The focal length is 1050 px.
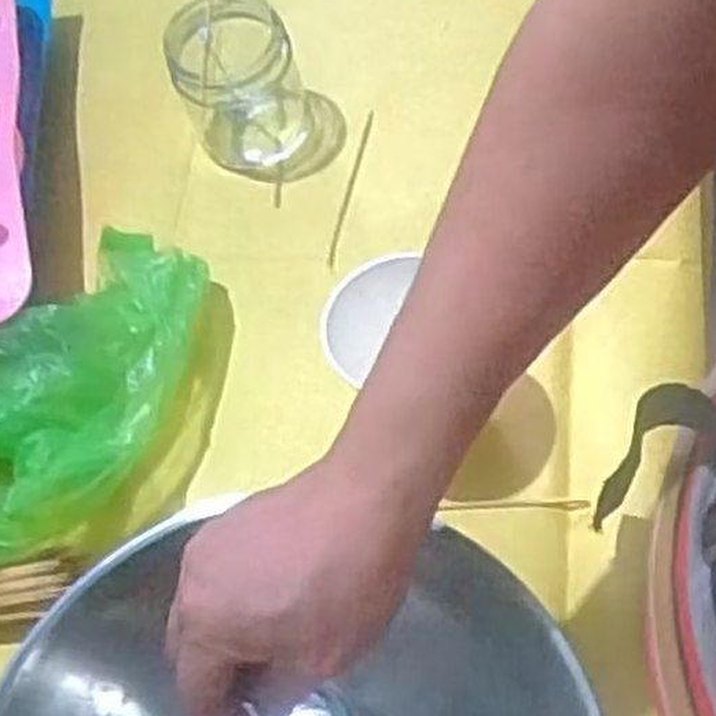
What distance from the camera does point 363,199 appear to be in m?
0.617

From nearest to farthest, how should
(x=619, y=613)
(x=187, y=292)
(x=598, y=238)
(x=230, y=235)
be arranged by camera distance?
(x=598, y=238)
(x=619, y=613)
(x=187, y=292)
(x=230, y=235)

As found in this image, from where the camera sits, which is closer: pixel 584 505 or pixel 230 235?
pixel 584 505

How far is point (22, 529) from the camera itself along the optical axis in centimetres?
50.6

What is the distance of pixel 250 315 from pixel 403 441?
28.1 centimetres

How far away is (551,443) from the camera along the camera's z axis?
1.710ft

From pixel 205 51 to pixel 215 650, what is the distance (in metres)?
0.355

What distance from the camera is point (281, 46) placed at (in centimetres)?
59.6

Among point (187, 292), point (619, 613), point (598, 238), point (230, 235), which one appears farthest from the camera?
point (230, 235)

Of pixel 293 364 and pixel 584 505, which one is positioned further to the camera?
pixel 293 364

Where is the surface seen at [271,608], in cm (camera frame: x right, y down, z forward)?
(-2.7, 7.9, 33.3)

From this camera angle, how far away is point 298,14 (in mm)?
673

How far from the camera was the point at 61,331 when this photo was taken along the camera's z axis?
555 mm

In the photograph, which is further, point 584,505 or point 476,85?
point 476,85

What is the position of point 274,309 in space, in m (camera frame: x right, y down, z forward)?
(-0.046, -0.027, 0.590)

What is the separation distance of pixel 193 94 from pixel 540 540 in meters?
0.306

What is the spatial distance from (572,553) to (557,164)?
0.252m

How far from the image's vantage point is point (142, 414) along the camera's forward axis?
54.7 centimetres

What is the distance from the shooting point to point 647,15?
0.275 m

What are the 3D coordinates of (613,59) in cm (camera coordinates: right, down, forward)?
(7.0, -8.1, 28.2)

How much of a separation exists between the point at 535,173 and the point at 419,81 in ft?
1.234

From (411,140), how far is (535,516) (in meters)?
0.250

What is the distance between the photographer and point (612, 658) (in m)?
0.474
